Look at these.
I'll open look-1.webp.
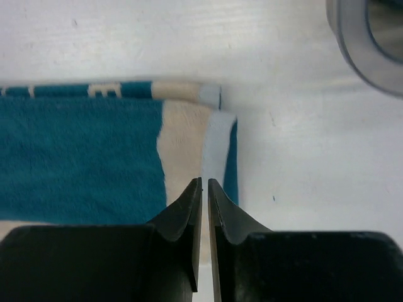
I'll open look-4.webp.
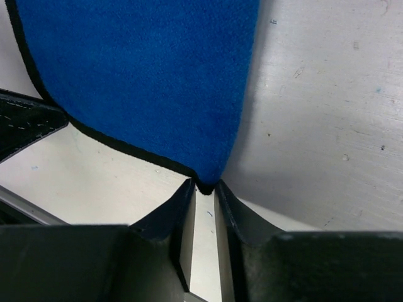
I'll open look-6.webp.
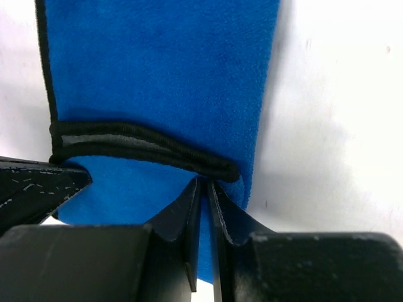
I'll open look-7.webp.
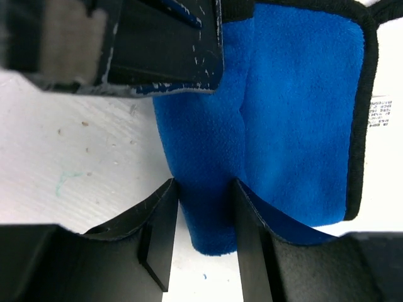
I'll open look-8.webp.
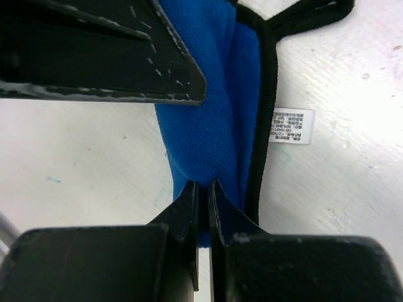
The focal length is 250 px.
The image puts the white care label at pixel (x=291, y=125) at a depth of 15.0 centimetres.
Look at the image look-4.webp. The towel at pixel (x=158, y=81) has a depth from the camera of 12.8 centimetres.
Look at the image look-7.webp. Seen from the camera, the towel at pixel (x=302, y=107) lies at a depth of 14.7 centimetres.
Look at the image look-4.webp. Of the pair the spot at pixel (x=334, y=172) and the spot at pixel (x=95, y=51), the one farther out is the spot at pixel (x=95, y=51).
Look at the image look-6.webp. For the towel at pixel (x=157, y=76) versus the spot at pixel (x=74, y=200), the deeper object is the spot at pixel (x=74, y=200).
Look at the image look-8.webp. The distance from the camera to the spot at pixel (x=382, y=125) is 13.7 centimetres.
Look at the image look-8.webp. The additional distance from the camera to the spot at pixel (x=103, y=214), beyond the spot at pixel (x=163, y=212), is 11.7 centimetres.
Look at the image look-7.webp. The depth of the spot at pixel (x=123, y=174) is 15.6 centimetres.
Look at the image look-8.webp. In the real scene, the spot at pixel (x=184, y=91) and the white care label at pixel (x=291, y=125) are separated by 7.6 centimetres, point to point.
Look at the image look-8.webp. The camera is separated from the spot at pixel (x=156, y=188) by 18.8 centimetres.
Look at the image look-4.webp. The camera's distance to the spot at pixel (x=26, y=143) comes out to 16.1 centimetres.
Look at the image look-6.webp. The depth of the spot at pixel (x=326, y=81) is 11.4 centimetres.
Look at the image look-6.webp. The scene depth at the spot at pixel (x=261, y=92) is 12.1 centimetres.
